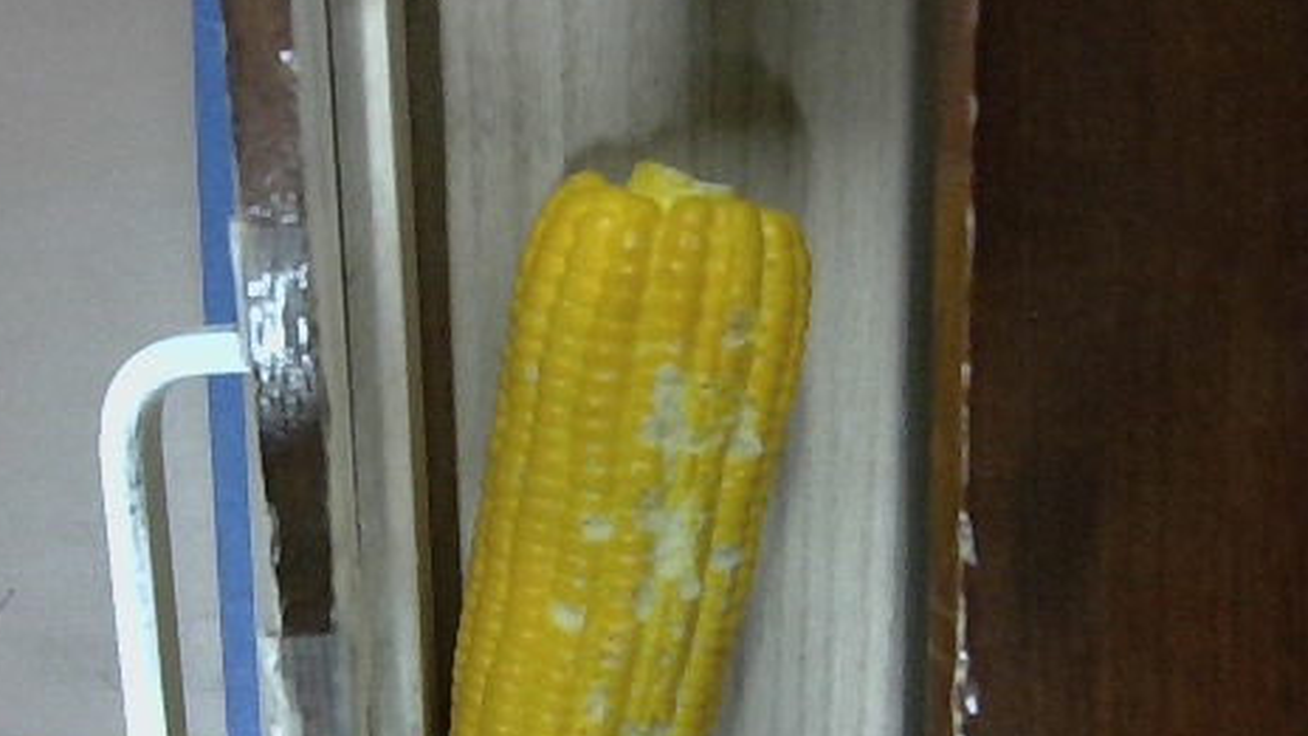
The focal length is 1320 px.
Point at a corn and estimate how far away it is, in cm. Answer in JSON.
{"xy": [663, 289], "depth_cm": 20.0}
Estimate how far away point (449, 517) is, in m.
0.24
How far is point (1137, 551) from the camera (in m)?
0.18
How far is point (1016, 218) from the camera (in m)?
0.17
